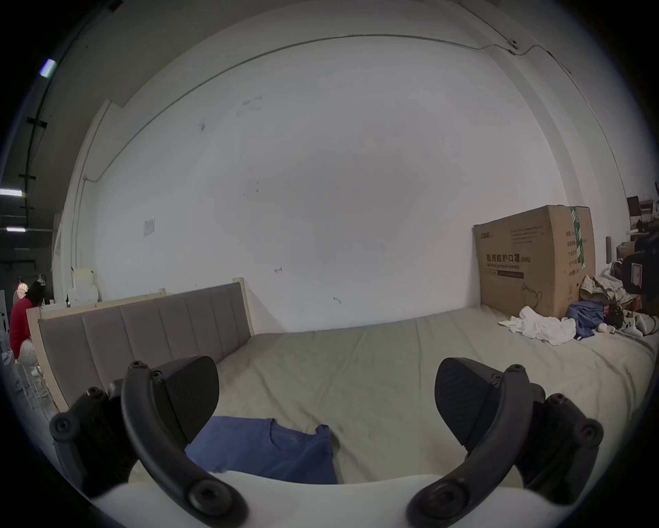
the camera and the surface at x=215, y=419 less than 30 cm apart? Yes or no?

no

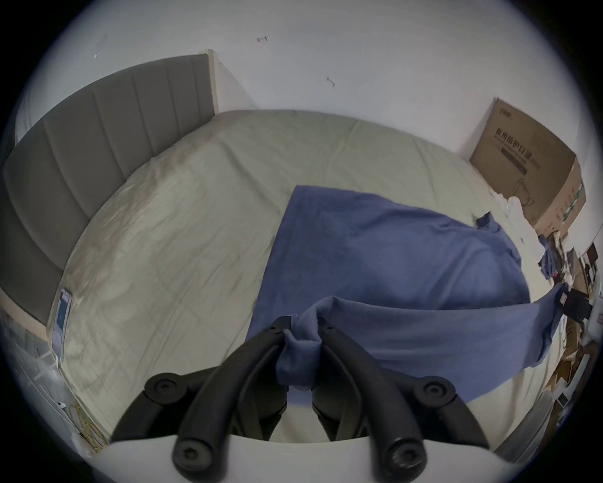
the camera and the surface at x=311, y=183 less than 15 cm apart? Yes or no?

no

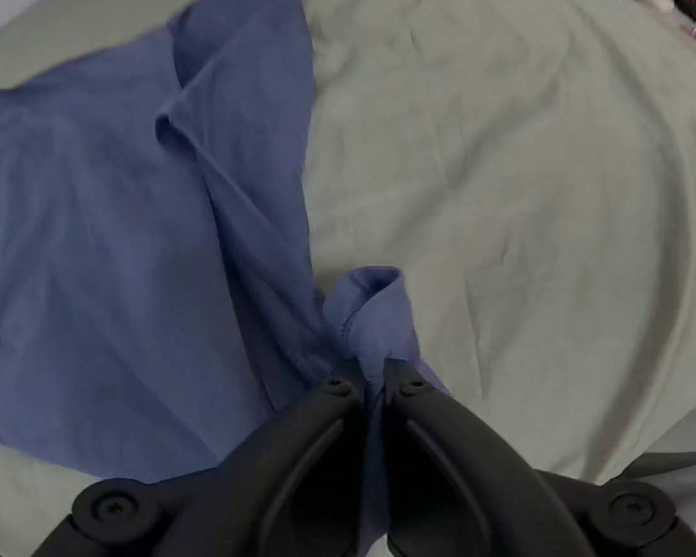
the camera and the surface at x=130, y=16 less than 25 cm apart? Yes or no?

no

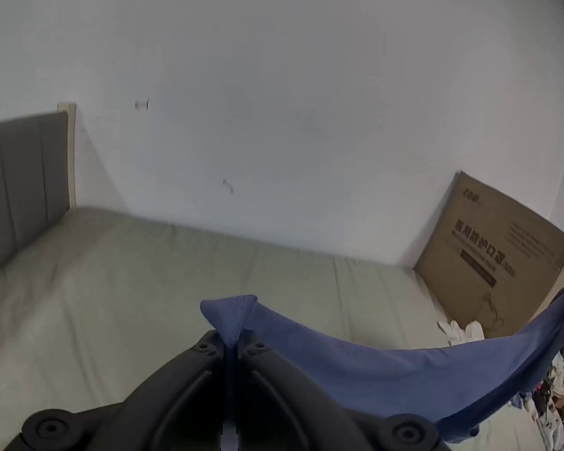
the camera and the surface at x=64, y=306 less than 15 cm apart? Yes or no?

no

